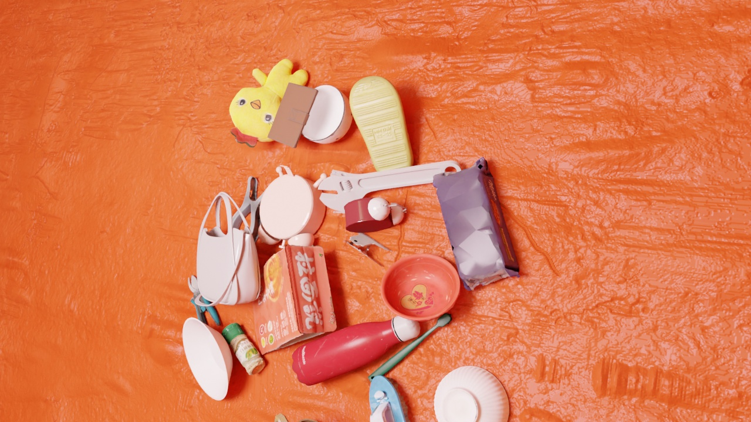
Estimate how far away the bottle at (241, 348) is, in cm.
107.5
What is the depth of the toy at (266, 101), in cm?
113.2
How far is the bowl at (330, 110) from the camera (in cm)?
105.9
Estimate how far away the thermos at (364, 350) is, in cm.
93.2
